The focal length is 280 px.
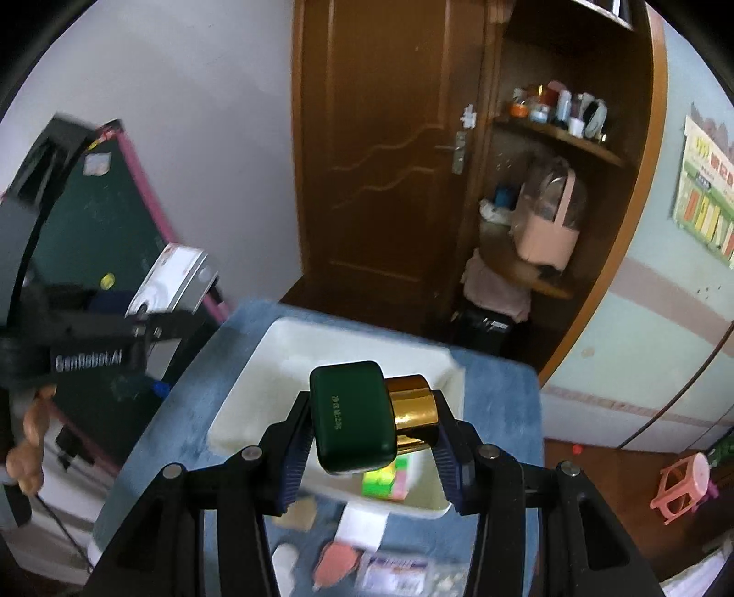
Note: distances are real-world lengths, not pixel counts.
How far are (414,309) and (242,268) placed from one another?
92.6 cm

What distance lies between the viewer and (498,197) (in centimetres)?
97.8

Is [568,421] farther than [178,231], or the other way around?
[568,421]

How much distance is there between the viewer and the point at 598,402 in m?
0.78

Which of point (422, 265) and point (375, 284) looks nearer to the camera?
point (422, 265)

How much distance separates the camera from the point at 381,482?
0.30 m

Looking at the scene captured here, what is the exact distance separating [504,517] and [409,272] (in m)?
1.44

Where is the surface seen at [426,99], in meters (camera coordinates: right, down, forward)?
(0.218, -0.890, 0.854)

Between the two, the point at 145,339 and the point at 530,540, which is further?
the point at 530,540

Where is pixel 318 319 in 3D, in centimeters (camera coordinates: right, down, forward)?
(-10.8, -0.9, 57.1)

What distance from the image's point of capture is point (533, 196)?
0.67 metres

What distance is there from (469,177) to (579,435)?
121.3 cm

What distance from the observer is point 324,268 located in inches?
63.48

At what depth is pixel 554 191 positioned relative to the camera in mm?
584

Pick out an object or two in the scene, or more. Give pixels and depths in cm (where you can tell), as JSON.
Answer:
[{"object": "multicoloured cube", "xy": [386, 480], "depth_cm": 30.3}, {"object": "white charger", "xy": [363, 528], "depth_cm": 27.7}, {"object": "white bin", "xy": [257, 391], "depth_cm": 41.3}, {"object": "gold cap", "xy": [414, 409], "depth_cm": 9.3}, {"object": "pink round case", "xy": [335, 565], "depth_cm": 24.8}, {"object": "clear plastic box", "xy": [399, 574]}]

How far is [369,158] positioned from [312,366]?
40.41 inches

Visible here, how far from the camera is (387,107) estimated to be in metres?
0.92

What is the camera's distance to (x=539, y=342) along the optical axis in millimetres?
827
